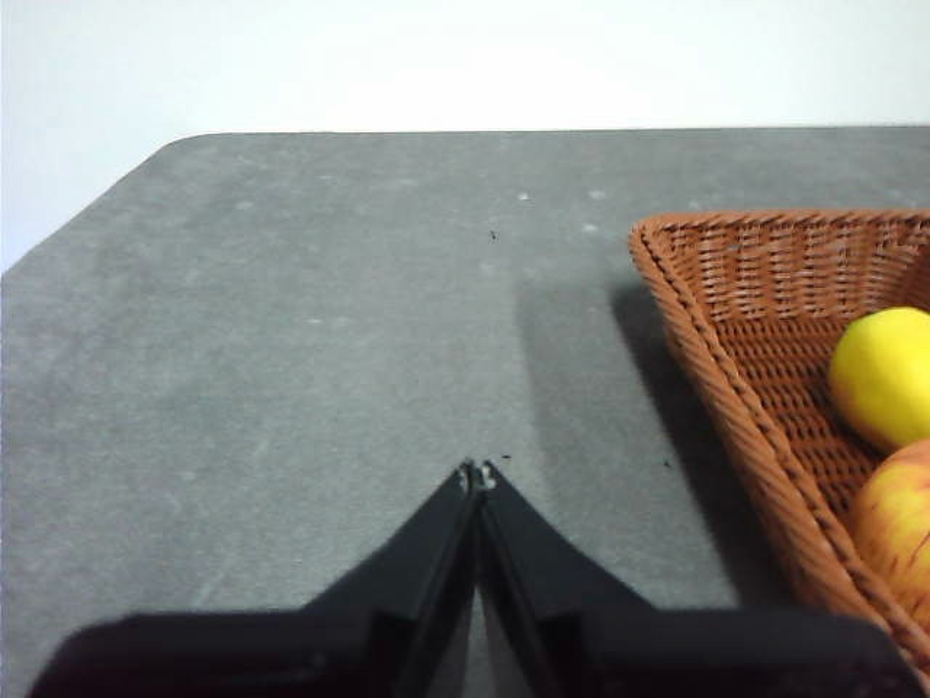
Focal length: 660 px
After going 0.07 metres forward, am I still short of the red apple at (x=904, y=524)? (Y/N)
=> N
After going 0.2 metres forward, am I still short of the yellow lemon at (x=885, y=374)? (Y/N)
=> N
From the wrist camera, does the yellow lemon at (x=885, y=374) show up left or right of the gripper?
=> right
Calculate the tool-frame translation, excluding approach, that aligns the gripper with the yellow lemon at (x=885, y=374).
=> 16.5 centimetres right, then 3.1 centimetres down
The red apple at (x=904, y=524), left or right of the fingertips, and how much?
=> 12.0 centimetres right
